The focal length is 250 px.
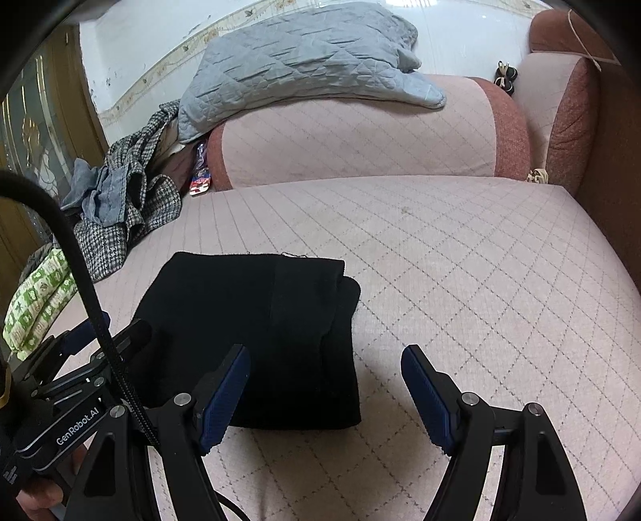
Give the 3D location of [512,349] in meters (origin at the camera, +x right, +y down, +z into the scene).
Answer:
(0.155, 0.053, 0.152)

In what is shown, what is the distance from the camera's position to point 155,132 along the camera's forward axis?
0.47 metres

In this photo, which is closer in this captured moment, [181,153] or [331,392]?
[331,392]

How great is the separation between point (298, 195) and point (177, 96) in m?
0.85

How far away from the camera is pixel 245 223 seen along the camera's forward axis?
0.38 m

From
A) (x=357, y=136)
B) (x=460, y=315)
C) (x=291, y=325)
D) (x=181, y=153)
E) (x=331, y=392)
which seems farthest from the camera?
(x=181, y=153)

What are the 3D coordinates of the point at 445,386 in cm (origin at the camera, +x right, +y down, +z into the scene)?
(4.6, 3.8, 7.8)

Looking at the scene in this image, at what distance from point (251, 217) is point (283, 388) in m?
0.33

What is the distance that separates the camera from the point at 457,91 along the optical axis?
0.32 m

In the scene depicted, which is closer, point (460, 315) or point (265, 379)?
point (265, 379)

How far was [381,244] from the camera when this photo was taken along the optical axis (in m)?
0.28

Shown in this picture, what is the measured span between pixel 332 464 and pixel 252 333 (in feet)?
0.35

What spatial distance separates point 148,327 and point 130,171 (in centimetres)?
51.8

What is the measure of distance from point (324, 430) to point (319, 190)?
0.38 meters

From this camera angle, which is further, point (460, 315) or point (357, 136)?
point (357, 136)

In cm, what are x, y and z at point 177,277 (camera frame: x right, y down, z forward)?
(-13.4, -0.6, 20.1)

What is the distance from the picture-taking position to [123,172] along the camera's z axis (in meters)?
0.40

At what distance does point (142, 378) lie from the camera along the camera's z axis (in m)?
0.15

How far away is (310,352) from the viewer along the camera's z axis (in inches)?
5.81

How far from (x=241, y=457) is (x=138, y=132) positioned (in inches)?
33.72

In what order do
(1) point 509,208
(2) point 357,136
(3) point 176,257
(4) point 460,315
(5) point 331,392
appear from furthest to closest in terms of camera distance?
(2) point 357,136, (1) point 509,208, (3) point 176,257, (4) point 460,315, (5) point 331,392

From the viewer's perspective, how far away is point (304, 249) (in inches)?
11.72

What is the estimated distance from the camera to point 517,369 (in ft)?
0.46
